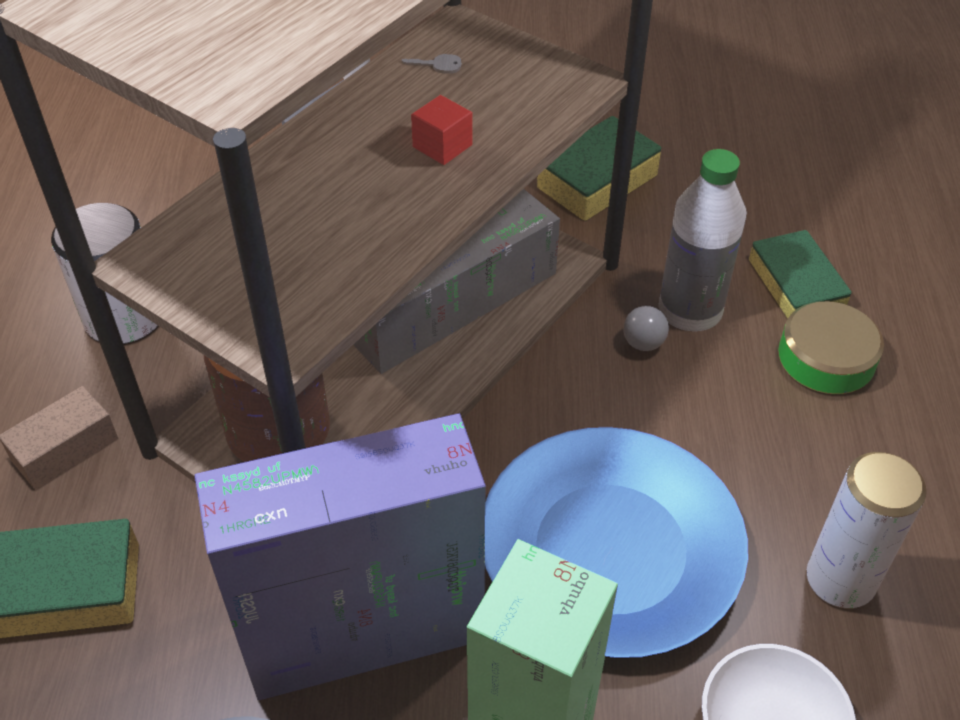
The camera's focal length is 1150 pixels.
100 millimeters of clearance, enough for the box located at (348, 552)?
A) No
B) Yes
A
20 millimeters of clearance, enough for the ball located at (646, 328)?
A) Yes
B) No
B
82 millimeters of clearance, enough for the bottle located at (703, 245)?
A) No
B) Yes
B
